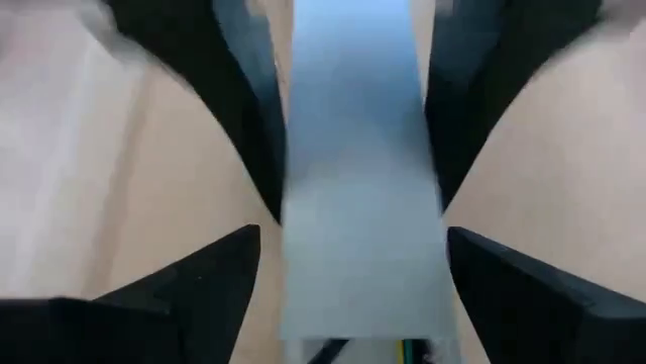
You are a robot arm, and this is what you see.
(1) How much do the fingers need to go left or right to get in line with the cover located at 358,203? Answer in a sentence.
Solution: The arm's lateral step to align the jaws with the cover located at 358,203 is 0.1 cm to the right.
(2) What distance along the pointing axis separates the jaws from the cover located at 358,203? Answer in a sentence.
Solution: Projected onto the approach axis, the distance from the fingertips to the cover located at 358,203 comes to 0.5 cm.
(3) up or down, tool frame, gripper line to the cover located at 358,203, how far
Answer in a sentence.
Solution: For the arm to point straight at the cover located at 358,203, its up/down shift in the gripper's own frame is 1.2 cm up.
